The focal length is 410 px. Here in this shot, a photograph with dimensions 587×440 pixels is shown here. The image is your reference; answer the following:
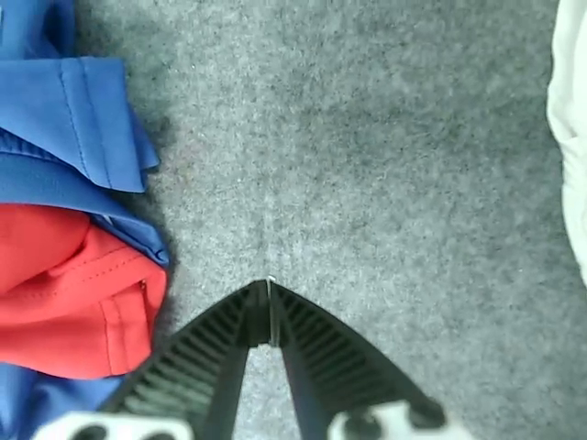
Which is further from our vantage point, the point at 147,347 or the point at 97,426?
the point at 147,347

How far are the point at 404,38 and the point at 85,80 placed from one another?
0.379ft

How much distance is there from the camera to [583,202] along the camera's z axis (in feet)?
0.565

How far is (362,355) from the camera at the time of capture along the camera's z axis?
95mm

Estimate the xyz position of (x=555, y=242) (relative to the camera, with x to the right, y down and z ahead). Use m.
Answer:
(0.113, 0.009, 0.178)

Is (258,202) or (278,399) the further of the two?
(278,399)

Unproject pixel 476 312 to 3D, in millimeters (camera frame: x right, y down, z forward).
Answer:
(83, 41, 188)

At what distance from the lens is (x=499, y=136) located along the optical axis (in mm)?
168

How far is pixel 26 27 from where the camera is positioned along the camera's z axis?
0.135 m

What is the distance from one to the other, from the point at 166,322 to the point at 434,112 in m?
0.153

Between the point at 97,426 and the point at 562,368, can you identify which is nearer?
the point at 97,426

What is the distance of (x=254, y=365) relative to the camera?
20.2 cm

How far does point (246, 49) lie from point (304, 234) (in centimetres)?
8.0

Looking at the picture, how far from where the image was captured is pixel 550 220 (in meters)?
0.176

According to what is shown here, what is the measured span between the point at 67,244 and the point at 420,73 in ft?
0.503

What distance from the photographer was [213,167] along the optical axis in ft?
0.585

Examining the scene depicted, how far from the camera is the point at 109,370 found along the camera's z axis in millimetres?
171

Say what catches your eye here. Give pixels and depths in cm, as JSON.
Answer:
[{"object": "blue shirt", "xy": [55, 102], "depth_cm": 13.1}]
